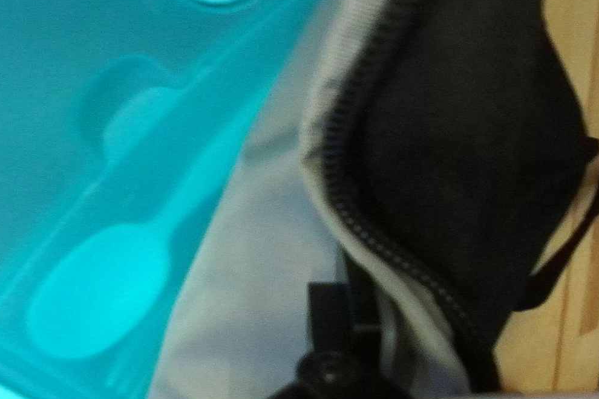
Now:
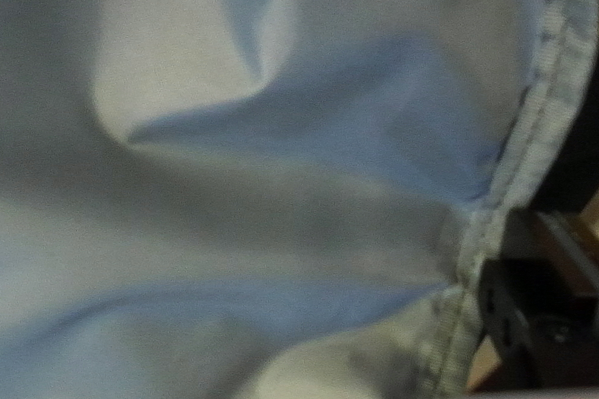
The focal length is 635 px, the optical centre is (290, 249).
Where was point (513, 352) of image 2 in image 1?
on the gripper
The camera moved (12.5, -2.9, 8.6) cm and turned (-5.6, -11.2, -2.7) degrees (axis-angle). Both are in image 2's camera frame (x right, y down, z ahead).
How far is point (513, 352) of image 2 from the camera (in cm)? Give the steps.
In image 1: it moves with the camera, so can't triangulate
Depth by eye ≈ 12.3 cm
